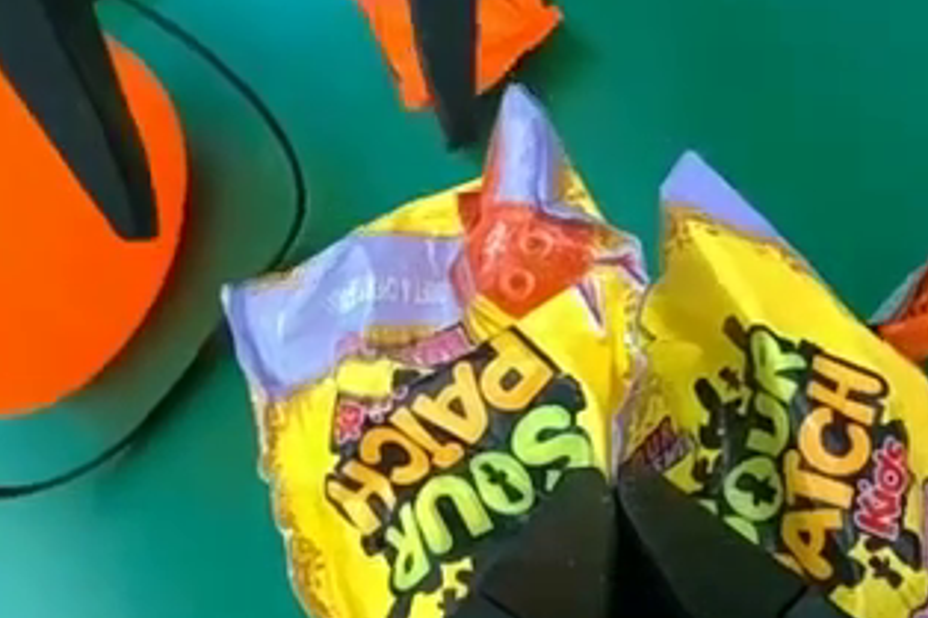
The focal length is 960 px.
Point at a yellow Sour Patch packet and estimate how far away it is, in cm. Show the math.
Location: (432, 344)
Edges: (274, 503), (636, 247)
Size in the image = √((636 - 274)² + (503 - 247)²) = 443 px
Actual size ≈ 6.0 cm
Depth = focal length × actual size / size in the image = 960 × 6.0 / 443 = 13.0 cm
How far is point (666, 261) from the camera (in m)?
0.139
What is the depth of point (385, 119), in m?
0.314
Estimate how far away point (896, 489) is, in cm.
12.2
